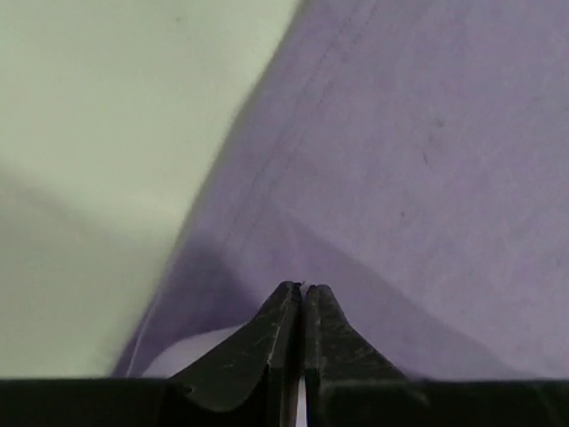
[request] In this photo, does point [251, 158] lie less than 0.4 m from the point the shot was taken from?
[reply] Yes.
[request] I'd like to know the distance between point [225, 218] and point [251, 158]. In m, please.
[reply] 0.023
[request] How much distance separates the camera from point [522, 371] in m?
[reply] 0.234
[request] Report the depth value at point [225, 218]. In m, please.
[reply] 0.184
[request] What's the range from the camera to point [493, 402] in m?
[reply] 0.031
